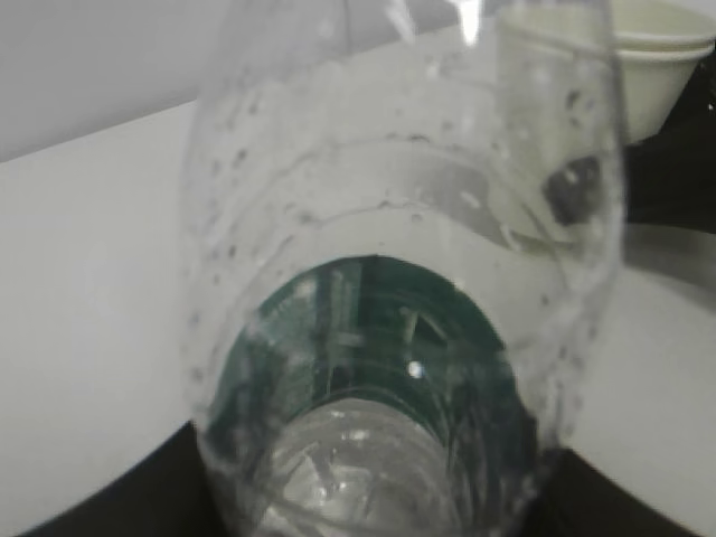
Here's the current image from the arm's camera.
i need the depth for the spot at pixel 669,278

around 9.1 in

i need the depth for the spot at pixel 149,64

around 15.0 in

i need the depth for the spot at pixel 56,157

around 13.5 in

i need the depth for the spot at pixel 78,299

around 9.3 in

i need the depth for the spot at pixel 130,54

around 14.5 in

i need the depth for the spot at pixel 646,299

around 8.7 in

